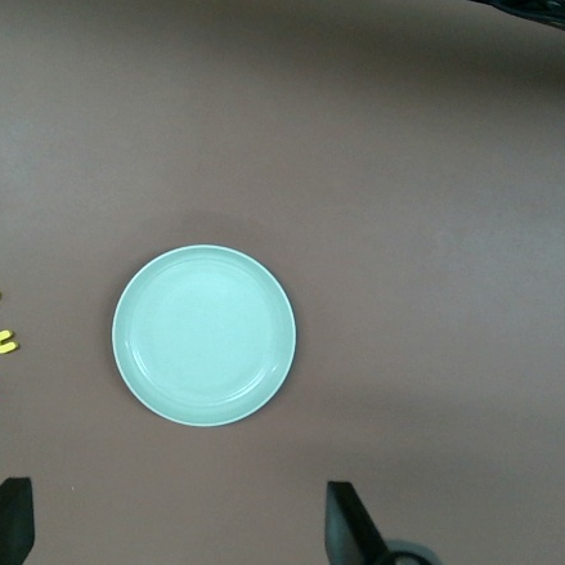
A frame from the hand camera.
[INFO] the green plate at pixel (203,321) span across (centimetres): 20
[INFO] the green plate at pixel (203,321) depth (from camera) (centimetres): 56
